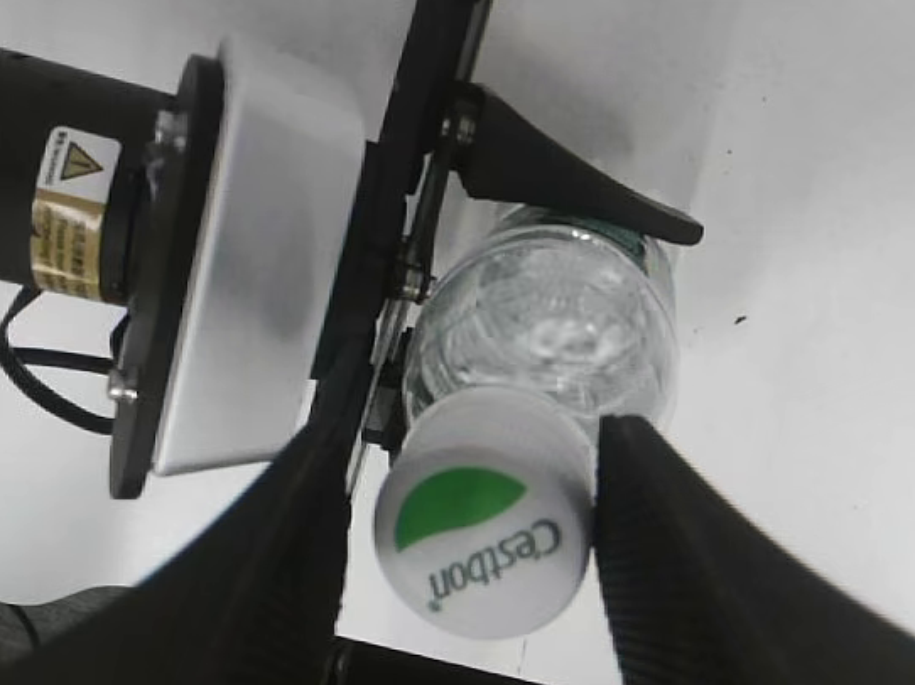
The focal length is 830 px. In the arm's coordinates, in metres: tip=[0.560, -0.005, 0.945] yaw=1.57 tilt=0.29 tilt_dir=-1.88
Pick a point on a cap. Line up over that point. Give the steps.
Cap: at (480, 537)
Going straight down, the gripper lands at: (472, 479)
Error right in the picture ~ 0.005 m
Error up in the picture ~ -0.001 m
Picture right, in the arm's axes = (cos(yaw), sin(yaw)) = (cos(1.57), sin(1.57)) = (0.001, 1.000)
Picture up, in the arm's axes = (-sin(yaw), cos(yaw)) = (-1.000, 0.001)
Move = error right * picture right + error up * picture up = 0.005 * (0.001, 1.000) + (-0.001) * (-1.000, 0.001) = (0.001, 0.005) m
New position = tip + move = (0.560, -0.005) + (0.001, 0.005) = (0.561, 0.000) m
Length of the move = sqrt(0.001**2 + 0.005**2) = 0.005 m
Lined up already (within 0.02 m)? 0.005 < 0.02, so yes
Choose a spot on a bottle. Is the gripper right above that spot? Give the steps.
Bottle: at (561, 312)
Going straight down, the gripper lands at: (472, 479)
Error right in the picture ~ 0.004 m
Error up in the picture ~ 0.007 m
Picture right, in the arm's axes = (cos(yaw), sin(yaw)) = (cos(1.57), sin(1.57)) = (0.001, 1.000)
Picture up, in the arm's axes = (-sin(yaw), cos(yaw)) = (-1.000, 0.001)
Move = error right * picture right + error up * picture up = 0.004 * (0.001, 1.000) + 0.007 * (-1.000, 0.001) = (-0.007, 0.004) m
New position = tip + move = (0.560, -0.005) + (-0.007, 0.004) = (0.553, -0.001) m
Length of the move = sqrt((-0.007)**2 + 0.004**2) = 0.008 m
Lined up (within 0.02 m)? 0.008 < 0.02, so yes
